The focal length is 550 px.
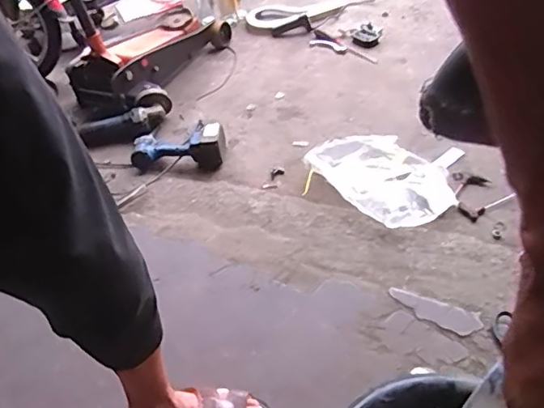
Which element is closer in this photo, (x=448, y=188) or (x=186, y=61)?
(x=448, y=188)

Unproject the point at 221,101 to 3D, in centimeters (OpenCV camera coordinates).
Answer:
(-15.4, -31.2, 167.0)

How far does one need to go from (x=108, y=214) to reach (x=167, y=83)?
1.221 meters

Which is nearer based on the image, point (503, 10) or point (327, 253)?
point (503, 10)

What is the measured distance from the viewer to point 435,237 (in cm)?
114.9

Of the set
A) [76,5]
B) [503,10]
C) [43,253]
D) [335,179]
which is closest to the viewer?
[503,10]

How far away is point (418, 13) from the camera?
6.349 ft

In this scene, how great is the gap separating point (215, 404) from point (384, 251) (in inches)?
18.51

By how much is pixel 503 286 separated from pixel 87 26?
47.93 inches

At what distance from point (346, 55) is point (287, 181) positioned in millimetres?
645

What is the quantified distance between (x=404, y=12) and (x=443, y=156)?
85.1cm

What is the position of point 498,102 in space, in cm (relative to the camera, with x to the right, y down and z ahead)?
(7.9, -3.6, 19.2)

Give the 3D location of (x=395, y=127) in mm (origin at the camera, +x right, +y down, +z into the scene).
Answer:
(335, -208, 1488)

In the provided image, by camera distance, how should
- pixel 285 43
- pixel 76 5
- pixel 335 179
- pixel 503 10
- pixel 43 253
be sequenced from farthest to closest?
pixel 285 43, pixel 76 5, pixel 335 179, pixel 43 253, pixel 503 10

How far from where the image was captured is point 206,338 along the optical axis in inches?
40.69

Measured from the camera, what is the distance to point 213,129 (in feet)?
4.673

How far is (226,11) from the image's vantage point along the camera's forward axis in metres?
2.006

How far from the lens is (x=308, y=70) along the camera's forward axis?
69.17 inches

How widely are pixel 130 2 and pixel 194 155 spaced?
1094 mm

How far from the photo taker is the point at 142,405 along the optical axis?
817 millimetres

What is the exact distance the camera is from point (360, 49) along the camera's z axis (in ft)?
5.945

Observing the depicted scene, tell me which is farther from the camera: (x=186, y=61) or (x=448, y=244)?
(x=186, y=61)

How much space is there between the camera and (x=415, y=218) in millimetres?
1189
